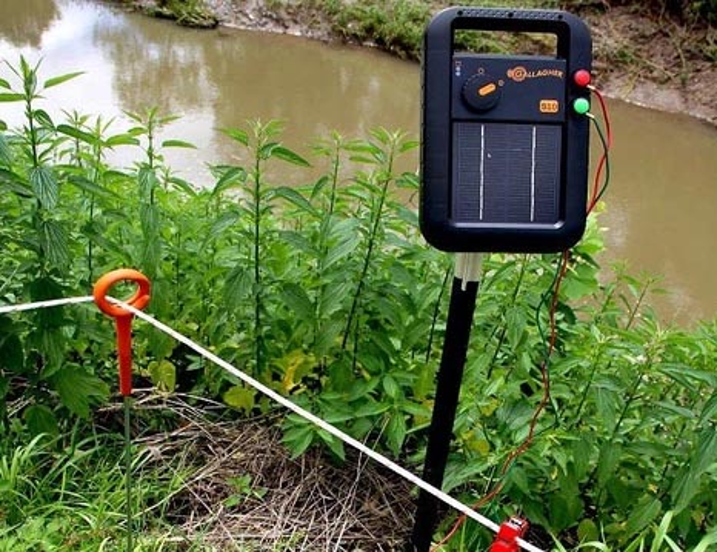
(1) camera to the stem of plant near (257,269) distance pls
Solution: 6.4 feet
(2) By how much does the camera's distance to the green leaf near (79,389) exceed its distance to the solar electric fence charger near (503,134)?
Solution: 1.4 feet
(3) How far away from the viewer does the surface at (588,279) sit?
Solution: 6.4 feet
